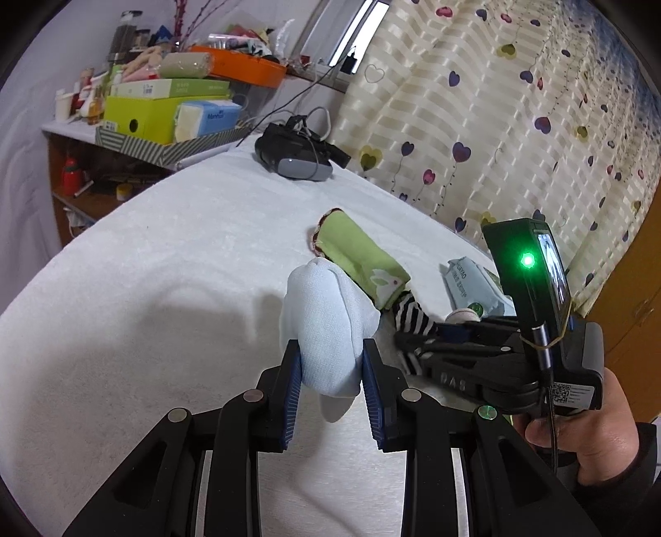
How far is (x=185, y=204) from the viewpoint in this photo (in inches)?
9.81

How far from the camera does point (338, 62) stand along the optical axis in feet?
1.906

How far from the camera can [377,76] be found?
0.464 meters

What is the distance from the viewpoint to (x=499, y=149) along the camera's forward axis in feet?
1.794

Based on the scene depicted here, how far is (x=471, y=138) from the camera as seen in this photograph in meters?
0.598

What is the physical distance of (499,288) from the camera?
0.930 ft

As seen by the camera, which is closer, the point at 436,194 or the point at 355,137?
the point at 355,137

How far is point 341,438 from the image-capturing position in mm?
148

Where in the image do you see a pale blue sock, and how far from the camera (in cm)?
(326, 322), 10.7 cm

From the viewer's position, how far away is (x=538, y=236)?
97 mm

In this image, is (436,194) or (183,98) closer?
(183,98)

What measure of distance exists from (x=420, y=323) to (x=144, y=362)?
22.5 cm

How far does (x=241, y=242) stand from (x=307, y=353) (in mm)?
176

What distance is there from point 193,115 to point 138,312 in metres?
0.372

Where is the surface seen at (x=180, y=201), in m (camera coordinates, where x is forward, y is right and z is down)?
(0.249, -0.173, -0.092)

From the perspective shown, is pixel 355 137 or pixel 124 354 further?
pixel 355 137

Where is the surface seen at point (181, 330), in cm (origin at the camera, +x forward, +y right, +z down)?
(15.4, -10.4, 3.5)

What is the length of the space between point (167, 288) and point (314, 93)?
0.751m
